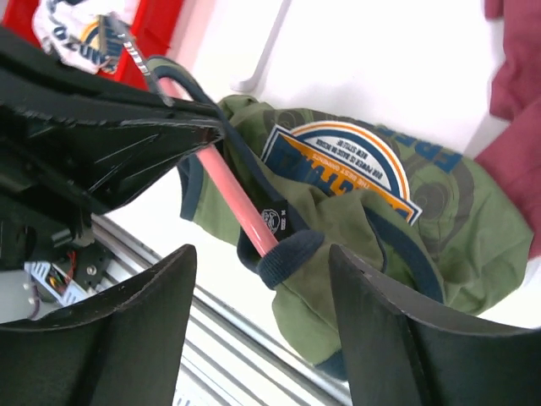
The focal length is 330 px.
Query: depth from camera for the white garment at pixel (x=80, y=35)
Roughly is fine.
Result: ~47 centimetres
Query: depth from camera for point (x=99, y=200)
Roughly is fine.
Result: ~18 centimetres
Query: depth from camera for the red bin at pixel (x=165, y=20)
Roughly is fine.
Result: ~46 centimetres
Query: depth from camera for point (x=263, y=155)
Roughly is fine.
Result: ~37 centimetres
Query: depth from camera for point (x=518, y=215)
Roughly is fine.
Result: ~27 centimetres
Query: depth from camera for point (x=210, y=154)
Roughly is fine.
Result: ~20 centimetres
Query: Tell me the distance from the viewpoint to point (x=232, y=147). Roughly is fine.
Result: ~28 centimetres
